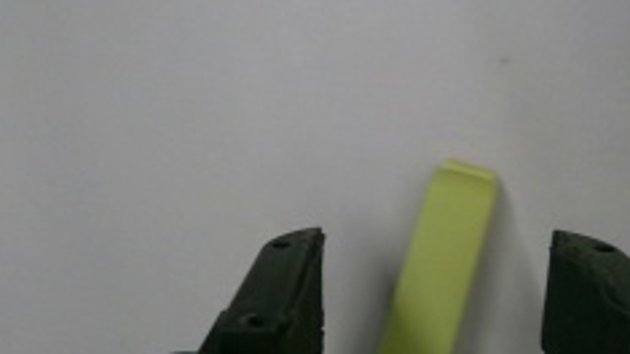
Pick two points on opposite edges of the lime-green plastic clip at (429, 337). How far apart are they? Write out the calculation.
Physical size ≈ 1.3 cm
Edge pixels: (387, 326), (454, 344)
Apparent size = √((454 - 387)² + (344 - 326)²) = 69 px
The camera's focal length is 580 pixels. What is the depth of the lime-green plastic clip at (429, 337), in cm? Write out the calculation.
Distance = focal length × physical size / apparent size = 580 × 1.3 / 69 = 10.9 cm
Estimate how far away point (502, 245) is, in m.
0.120
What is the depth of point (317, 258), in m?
0.094
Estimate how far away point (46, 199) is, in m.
0.134
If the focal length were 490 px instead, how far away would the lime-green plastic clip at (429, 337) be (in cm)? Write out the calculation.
Distance = focal length × physical size / apparent size = 490 × 1.3 / 69 = 9.2 cm
